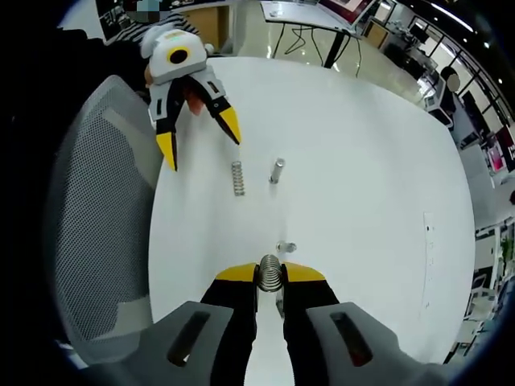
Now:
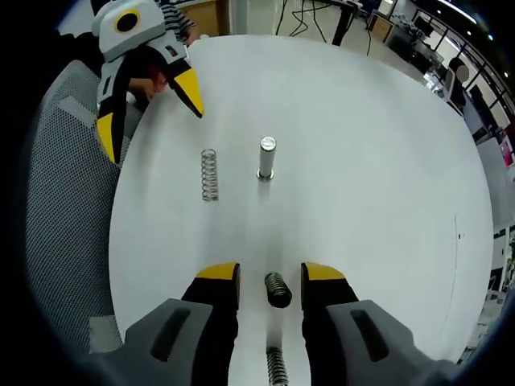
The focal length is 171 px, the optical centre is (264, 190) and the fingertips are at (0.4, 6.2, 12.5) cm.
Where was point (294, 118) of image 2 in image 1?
[296, 138]
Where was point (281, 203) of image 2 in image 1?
[286, 209]
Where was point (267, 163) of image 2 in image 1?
[277, 173]
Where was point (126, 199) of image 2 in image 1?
[167, 204]
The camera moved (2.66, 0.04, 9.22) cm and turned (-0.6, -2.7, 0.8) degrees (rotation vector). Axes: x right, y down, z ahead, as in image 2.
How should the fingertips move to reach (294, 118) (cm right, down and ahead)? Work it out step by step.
In image 1: (296, 138)
Lens distortion: too large to triangulate
Depth by eye: about 20.2 cm
Right of the camera: about 3.9 cm
Down from the camera: about -9.2 cm
From the fingertips = (right, down, depth) - fingertips = (3.9, -9.2, 20.2) - (0.4, 6.2, 12.5) = (3.5, -15.4, 7.7) cm
Between the fingers? no
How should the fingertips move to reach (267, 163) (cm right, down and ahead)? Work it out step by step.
In image 1: (277, 173)
Lens distortion: small
Corrected for the turn = (277, 173) rotated by (0.6, 2.7, -0.8) degrees = (285, 171)
Disparity in x = 285 - 267 = 18 px
Pixels from centre = 285 - 264 = 21 px
Depth = (focal length * move right - pixels from centre * move ahead) / disparity = (171 * 2.66 - 21 * 9.22) / 18 = (454.86 - 193.62) / 18 = 261.24 / 18 = 14.5 cm
Right of the camera = (x - centre x) * depth / focal length = (267 - 264) * 14.5 / 171 = 0.3 cm
Down from the camera = (y - centre y) * depth / focal length = (163 - 190) * 14.5 / 171 = -2.3 cm
From the fingertips = (right, down, depth) - fingertips = (0.3, -2.3, 14.5) - (0.4, 6.2, 12.5) = (-0.1, -8.5, 2.0) cm
Between the fingers? no
